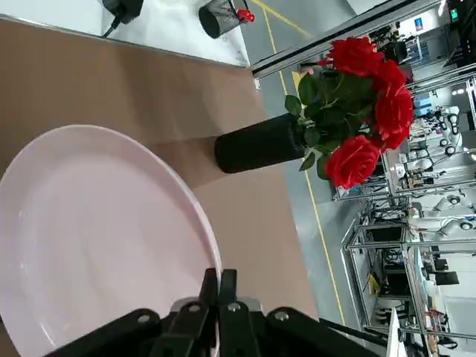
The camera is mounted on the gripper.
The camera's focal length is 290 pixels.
From where the camera stands, is the black vase located at (x=271, y=141) or the plate located at (x=106, y=234) closer?
A. the plate B. the black vase
-> A. the plate
How wide should I open the fingers to get around the black vase located at (x=271, y=141)?
A. 35 mm B. 89 mm C. 143 mm D. 56 mm
-> B. 89 mm
Measure the straight-line distance from the black vase located at (x=271, y=141) to the plate located at (x=106, y=234).
A. 81 mm B. 246 mm C. 141 mm D. 429 mm
-> D. 429 mm
